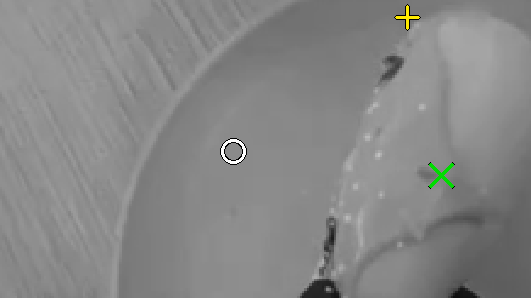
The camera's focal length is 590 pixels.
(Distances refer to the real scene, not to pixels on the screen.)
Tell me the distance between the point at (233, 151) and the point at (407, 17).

~0.075 m

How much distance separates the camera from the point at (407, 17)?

~0.187 m

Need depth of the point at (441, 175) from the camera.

~0.087 m

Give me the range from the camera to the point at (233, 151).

~0.213 m

